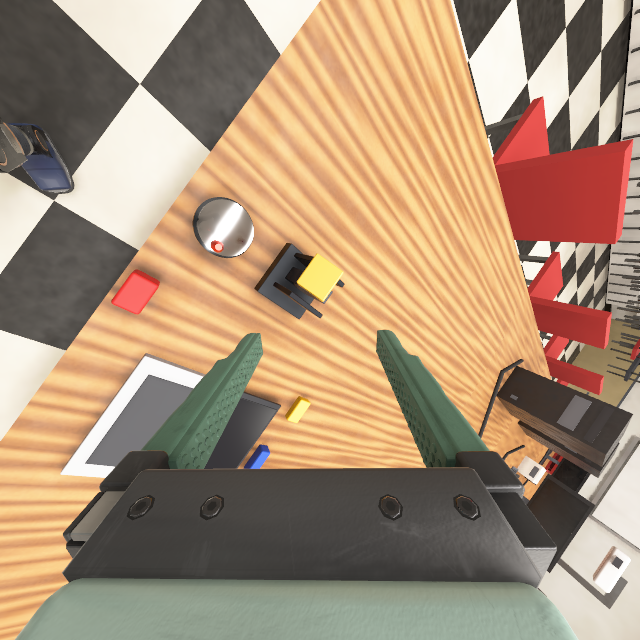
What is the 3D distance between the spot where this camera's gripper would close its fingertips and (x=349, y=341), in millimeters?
524

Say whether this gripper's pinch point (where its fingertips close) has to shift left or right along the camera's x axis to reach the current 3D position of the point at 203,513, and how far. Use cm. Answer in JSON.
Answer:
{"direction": "left", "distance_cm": 2.3}

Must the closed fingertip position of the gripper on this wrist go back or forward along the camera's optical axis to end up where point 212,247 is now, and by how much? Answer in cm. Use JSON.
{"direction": "forward", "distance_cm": 20.0}

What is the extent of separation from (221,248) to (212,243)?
0.015 m

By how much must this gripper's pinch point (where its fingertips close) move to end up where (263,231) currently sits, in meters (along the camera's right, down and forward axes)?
(-0.112, -0.192, 0.302)

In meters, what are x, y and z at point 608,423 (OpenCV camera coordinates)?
(1.329, 0.477, 1.088)

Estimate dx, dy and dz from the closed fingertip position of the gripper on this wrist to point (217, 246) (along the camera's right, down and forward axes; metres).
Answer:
(-0.157, -0.129, 0.197)

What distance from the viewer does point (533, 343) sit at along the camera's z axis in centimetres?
143.8

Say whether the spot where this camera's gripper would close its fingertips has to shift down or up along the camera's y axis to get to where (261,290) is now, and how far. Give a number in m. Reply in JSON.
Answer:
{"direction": "up", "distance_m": 0.075}

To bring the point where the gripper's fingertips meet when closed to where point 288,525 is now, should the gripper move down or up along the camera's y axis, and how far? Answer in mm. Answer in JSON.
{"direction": "down", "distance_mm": 24}

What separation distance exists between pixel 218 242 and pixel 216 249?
0.012 m

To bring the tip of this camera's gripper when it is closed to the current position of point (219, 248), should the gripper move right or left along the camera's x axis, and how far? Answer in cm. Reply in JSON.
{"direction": "left", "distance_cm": 15.5}

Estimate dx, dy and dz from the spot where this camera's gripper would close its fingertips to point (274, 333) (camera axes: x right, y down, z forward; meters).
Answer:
(-0.106, 0.016, 0.389)

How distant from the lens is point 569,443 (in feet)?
4.325

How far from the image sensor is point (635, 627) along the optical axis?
11.460 ft

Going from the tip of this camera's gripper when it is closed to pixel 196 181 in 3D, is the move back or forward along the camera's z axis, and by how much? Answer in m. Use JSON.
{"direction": "forward", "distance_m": 0.225}

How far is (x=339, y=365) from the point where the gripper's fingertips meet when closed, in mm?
544

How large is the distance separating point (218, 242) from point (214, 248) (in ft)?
0.037

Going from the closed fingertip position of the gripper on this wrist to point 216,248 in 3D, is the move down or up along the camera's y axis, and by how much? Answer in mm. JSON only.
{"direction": "up", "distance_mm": 126}

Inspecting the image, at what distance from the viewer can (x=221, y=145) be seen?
15.48 inches
